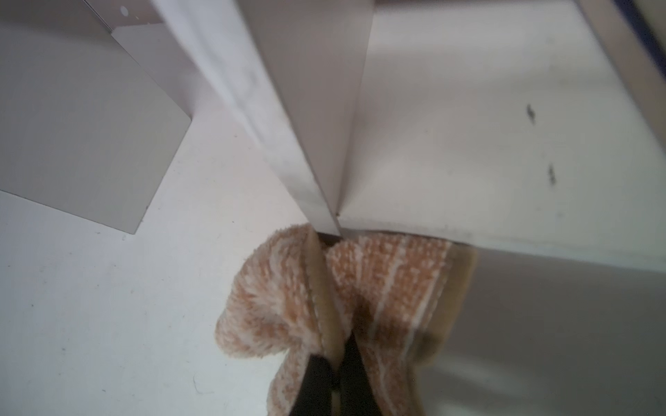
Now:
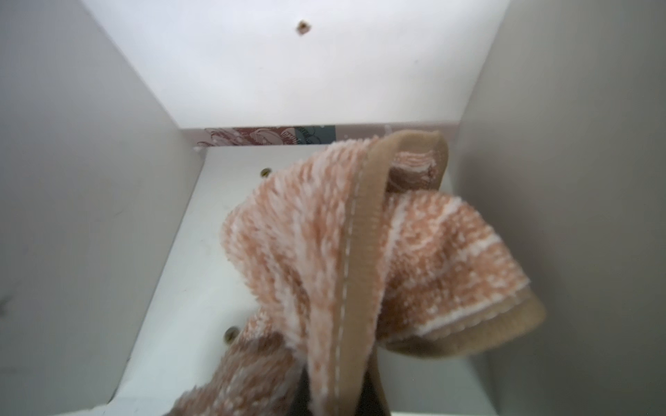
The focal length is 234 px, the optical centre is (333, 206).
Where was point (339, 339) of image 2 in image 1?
moved
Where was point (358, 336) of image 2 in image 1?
moved
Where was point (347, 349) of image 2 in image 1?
moved
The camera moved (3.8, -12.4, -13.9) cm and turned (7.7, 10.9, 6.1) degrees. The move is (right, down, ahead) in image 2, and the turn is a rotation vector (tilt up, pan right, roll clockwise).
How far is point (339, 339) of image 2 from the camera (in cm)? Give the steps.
Same point in image 1: it moved, so can't triangulate
Estimated depth ≈ 6.2 cm
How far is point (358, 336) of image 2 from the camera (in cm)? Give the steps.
Same point in image 1: it moved, so can't triangulate
Estimated depth ≈ 6.3 cm
